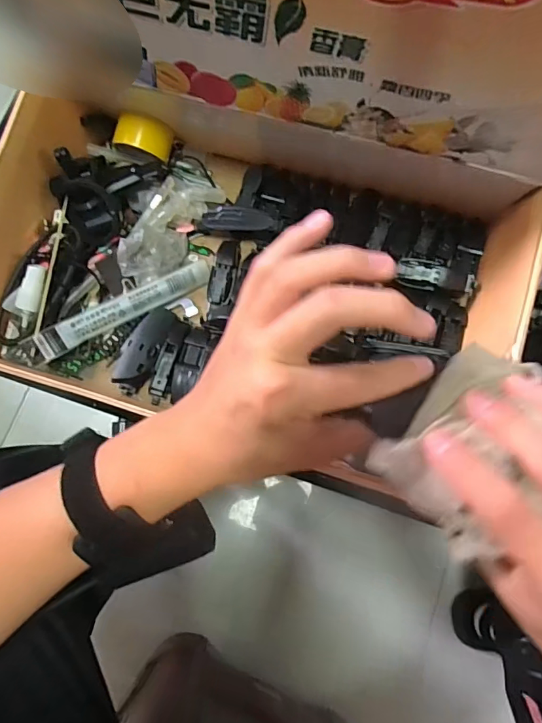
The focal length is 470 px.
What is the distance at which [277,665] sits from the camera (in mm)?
750

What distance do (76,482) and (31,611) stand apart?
0.079m

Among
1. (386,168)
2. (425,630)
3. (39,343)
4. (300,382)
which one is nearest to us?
(300,382)

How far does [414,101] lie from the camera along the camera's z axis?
11.97 inches

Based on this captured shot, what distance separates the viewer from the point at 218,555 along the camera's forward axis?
849 millimetres

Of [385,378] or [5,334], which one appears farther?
[5,334]

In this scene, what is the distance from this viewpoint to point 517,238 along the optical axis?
0.363 meters

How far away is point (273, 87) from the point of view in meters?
0.331

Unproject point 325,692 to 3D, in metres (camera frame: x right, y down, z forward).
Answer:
(0.083, 0.510, 0.720)

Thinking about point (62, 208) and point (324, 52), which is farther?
point (62, 208)

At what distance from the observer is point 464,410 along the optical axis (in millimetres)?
223

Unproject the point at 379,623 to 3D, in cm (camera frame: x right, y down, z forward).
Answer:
(17.4, 42.2, 75.1)

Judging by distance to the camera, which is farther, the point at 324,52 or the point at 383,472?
the point at 324,52

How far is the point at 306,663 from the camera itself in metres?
0.739

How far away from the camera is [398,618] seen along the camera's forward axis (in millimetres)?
750

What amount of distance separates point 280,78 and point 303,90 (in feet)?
0.057

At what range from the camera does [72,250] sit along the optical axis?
425 millimetres

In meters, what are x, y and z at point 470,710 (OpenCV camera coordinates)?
(0.290, 0.508, 0.679)

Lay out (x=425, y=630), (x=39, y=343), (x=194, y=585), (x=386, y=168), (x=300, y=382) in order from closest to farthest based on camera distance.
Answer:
(x=300, y=382)
(x=39, y=343)
(x=386, y=168)
(x=425, y=630)
(x=194, y=585)

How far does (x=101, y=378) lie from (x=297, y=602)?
21.98 inches

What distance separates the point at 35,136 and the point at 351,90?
0.268m

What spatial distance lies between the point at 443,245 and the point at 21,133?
0.376 metres

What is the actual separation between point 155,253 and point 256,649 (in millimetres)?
670
